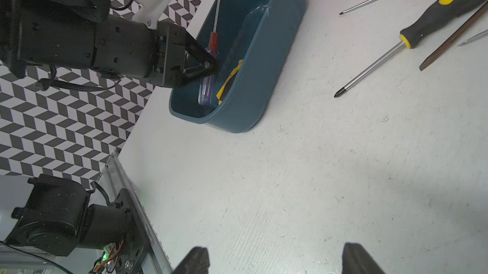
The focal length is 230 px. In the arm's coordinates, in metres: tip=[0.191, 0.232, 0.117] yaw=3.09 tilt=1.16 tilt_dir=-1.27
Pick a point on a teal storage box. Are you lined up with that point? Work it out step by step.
Teal storage box: pixel (274, 21)
Where the gripper would land, going straight down: (353, 265)
Offset right in the image ~ -0.026 m
Offset up in the image ~ 0.225 m
Image right, in the arm's axes = (cos(yaw), sin(yaw)) = (cos(3.09), sin(3.09)) = (-0.999, 0.052)
Image up, in the arm's axes = (-sin(yaw), cos(yaw)) = (-0.052, -0.999)
Move = offset right * image right + offset up * image up = -0.026 * (-0.999, 0.052) + 0.225 * (-0.052, -0.999) = (0.014, -0.226) m
Goal = tip + move = (0.191, 0.232) + (0.014, -0.226) = (0.205, 0.006) m
Distance to move = sqrt(0.014**2 + (-0.226)**2) = 0.226 m
Lined up (within 0.02 m)? 0.226 >= 0.02, so no
